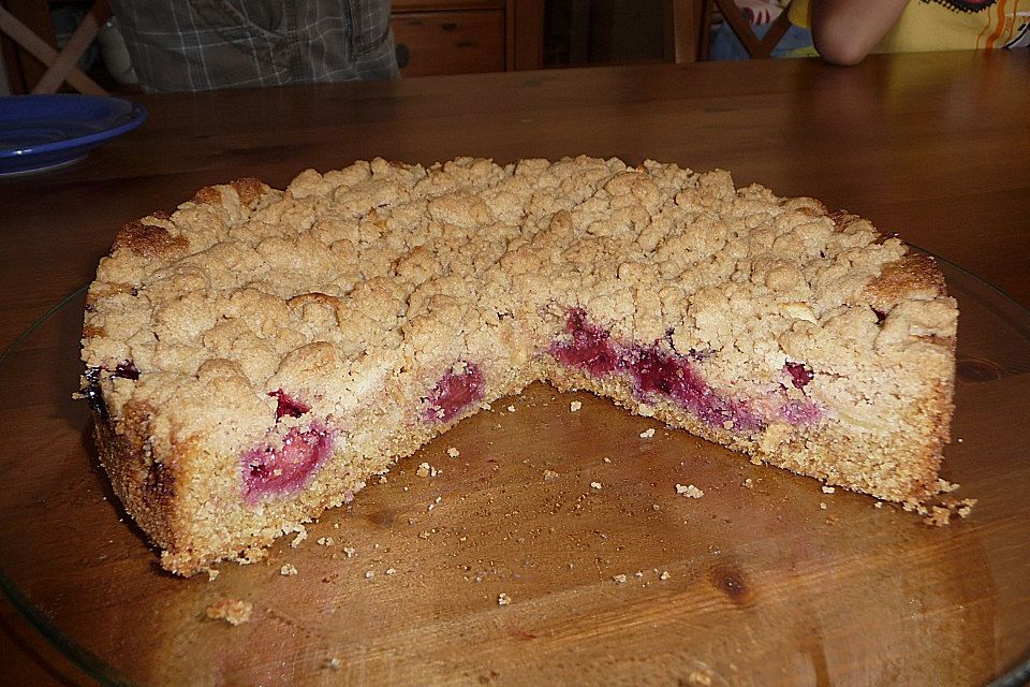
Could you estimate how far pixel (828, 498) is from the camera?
35.1cm
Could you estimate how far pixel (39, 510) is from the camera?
32.9cm
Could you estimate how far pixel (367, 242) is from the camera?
39.7cm
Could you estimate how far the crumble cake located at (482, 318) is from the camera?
37.6cm
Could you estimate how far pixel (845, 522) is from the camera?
34.1cm
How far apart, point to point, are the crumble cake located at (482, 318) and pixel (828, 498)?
11.3cm
